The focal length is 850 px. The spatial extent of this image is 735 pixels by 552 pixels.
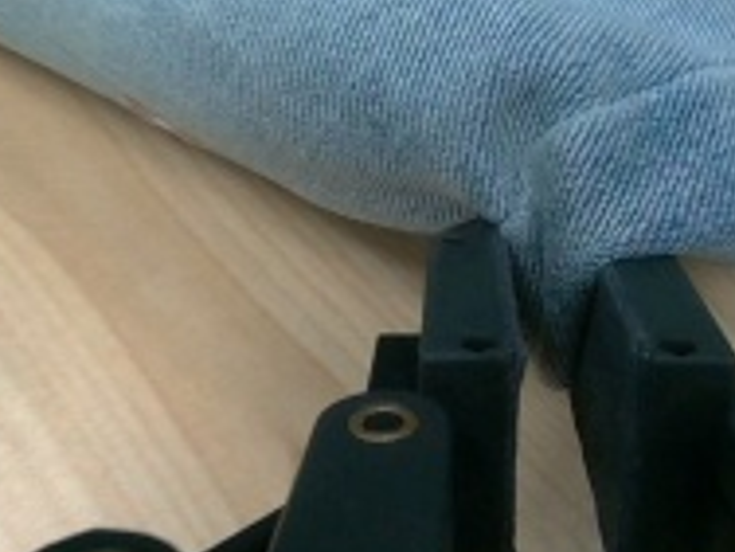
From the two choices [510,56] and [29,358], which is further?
[29,358]

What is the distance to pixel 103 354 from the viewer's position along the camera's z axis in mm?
140

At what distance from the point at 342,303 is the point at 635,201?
6.2 centimetres

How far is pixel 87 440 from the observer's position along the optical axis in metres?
0.133

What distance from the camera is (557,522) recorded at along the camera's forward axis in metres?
0.127

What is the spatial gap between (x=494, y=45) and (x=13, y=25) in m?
0.097

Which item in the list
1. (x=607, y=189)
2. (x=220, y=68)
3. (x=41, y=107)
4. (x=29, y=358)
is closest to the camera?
(x=607, y=189)

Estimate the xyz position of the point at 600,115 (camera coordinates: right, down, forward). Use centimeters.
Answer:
(2.7, -1.8, 9.4)

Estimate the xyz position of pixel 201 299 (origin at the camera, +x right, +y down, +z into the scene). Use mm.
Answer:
(-27, 4, 144)

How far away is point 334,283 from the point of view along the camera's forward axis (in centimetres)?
14.5

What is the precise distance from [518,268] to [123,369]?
0.068m

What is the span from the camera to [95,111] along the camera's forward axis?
160 millimetres

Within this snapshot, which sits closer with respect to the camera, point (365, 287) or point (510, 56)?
point (510, 56)

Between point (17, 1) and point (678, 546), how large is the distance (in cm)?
13.6

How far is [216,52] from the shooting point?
11.7 centimetres

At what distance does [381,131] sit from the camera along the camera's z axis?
106mm

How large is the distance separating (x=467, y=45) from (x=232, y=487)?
0.242 ft

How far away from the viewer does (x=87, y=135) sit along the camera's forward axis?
6.21 inches

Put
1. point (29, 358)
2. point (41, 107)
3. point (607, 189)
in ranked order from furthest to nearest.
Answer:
1. point (41, 107)
2. point (29, 358)
3. point (607, 189)

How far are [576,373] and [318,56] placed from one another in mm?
51

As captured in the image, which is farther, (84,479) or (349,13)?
(84,479)

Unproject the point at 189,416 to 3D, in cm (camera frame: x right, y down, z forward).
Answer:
(-2.7, 2.2, 13.5)

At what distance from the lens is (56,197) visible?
0.499ft
